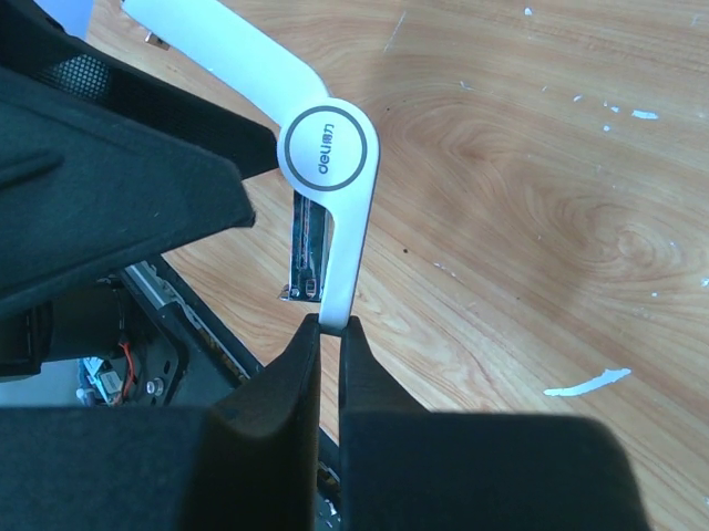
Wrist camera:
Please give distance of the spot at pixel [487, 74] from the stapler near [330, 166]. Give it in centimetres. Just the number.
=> 13.5
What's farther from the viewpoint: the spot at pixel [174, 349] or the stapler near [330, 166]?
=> spot at pixel [174, 349]
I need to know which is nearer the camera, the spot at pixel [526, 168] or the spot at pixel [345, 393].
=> spot at pixel [345, 393]
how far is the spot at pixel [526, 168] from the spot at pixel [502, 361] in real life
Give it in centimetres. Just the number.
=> 8.5
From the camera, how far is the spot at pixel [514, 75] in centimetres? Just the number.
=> 21.0
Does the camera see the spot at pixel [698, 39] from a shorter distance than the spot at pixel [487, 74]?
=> yes
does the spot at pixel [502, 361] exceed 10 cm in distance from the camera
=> yes
